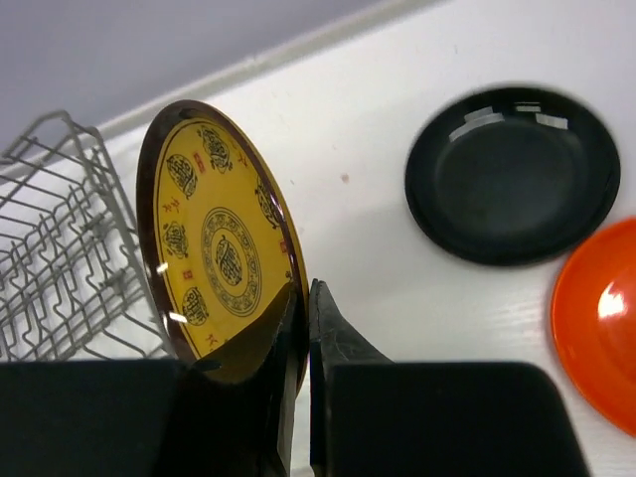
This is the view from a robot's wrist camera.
Find the distance between point (583, 122) and the camera.
11.7 inches
Say which is nearer to the lens: the orange plate at (601, 328) or the black plate at (512, 174).
the orange plate
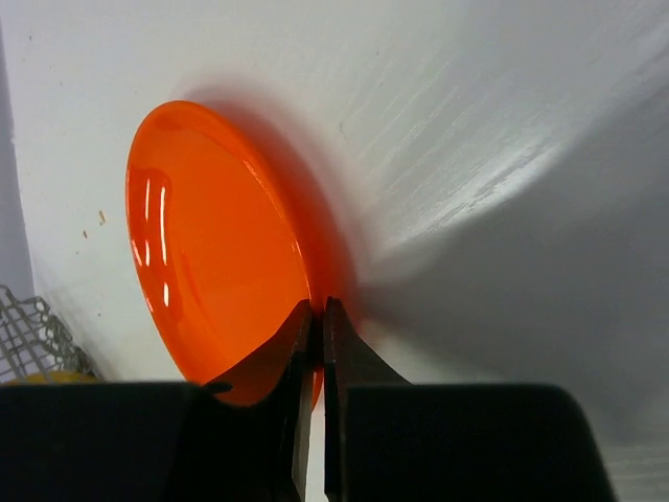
Find the distance between the orange plate at (210, 252) and the camera.
7.6 inches
Say which is nearer to the lens: point (628, 85) or point (66, 164).
point (628, 85)
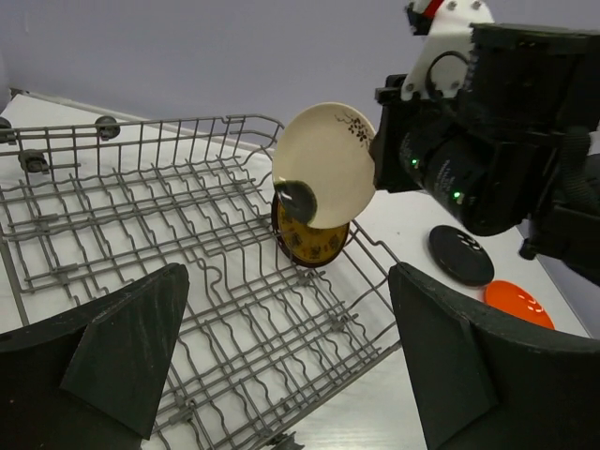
Find the distance between the cream plate at (328, 159) and the camera.
17.8 inches
Say which is nearer to the lens: point (573, 81) or point (172, 54).
point (573, 81)
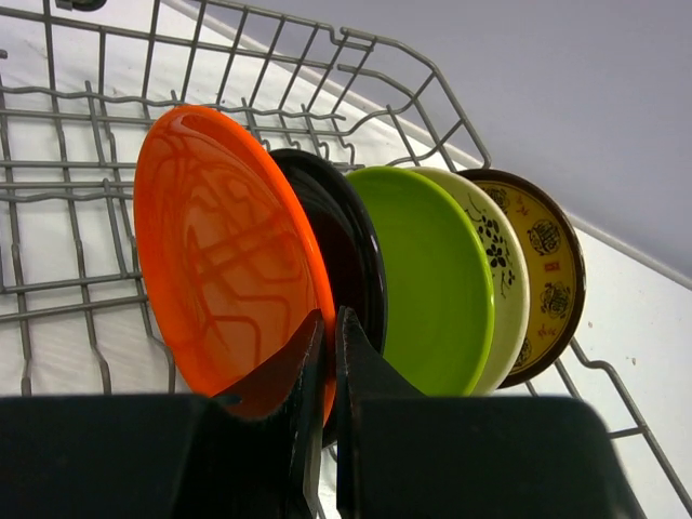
Find the distance between point (507, 327) and the camera.
8.3 inches
Say which is nearer to the lens: the cream flowered plate at (503, 271) or point (600, 292).
the cream flowered plate at (503, 271)
